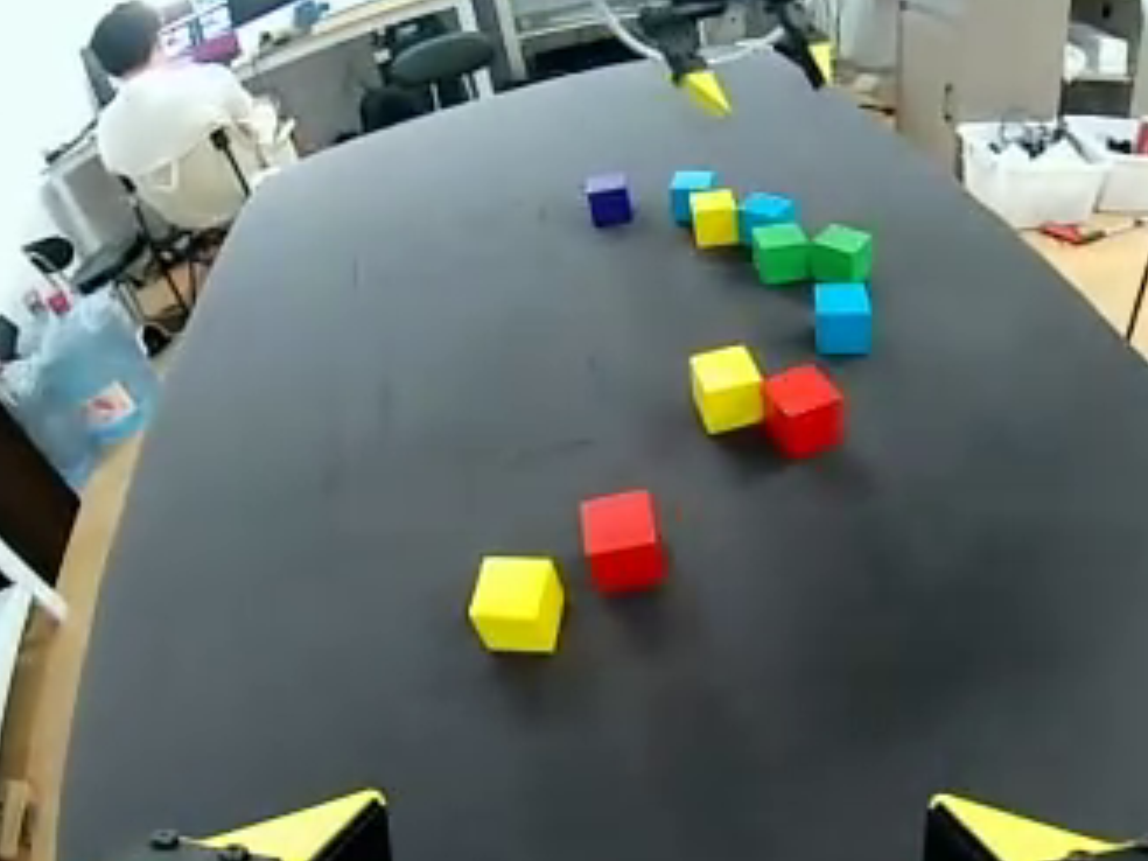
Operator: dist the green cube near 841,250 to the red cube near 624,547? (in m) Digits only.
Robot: 0.253
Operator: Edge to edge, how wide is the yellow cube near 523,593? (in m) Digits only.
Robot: 0.038
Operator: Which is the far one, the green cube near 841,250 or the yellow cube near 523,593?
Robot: green cube
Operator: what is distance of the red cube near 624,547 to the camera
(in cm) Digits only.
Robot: 31.0
